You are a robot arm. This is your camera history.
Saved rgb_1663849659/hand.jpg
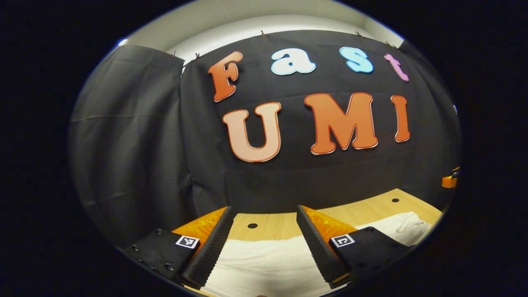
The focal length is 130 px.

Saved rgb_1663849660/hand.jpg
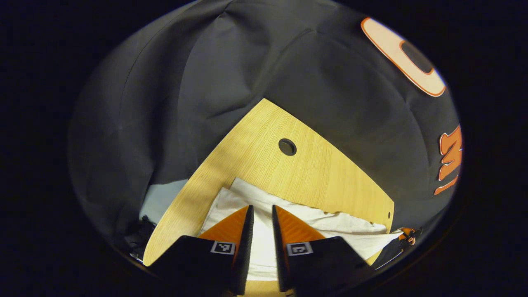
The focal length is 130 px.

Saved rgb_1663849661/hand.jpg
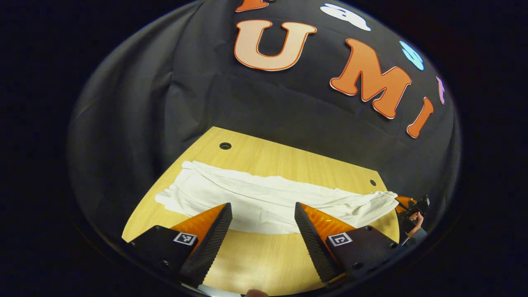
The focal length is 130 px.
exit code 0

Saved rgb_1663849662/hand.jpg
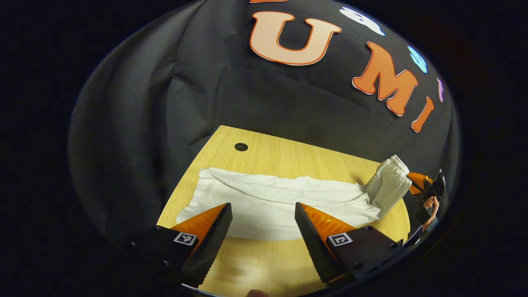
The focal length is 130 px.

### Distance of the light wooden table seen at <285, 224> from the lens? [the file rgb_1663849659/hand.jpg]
approx. 56.4 cm

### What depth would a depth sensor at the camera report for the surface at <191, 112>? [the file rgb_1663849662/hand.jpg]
approx. 47.3 cm

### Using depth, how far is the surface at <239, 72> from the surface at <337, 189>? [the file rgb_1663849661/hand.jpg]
approx. 70.8 cm

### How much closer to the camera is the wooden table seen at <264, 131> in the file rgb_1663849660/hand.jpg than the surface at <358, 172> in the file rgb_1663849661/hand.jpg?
29.8 cm

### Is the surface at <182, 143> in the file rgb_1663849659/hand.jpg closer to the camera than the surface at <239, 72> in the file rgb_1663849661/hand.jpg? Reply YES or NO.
NO

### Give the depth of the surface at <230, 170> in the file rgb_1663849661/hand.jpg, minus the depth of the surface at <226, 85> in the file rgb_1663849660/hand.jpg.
19.0 cm

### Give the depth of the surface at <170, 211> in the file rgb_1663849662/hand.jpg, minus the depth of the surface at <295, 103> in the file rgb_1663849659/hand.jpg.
-29.8 cm

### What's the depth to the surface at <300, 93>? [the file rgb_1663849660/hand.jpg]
approx. 35.5 cm

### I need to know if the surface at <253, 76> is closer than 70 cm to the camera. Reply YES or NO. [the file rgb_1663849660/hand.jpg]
YES

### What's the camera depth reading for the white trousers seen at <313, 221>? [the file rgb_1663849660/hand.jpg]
approx. 25.5 cm

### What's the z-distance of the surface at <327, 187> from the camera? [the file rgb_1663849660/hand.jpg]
approx. 33.7 cm

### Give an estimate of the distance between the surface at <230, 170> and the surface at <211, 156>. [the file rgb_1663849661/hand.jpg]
approx. 11.6 cm

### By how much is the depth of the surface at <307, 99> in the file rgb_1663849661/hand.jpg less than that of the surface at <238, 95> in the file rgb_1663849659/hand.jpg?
12.6 cm

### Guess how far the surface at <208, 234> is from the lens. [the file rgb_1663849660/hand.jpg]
approx. 8.1 cm

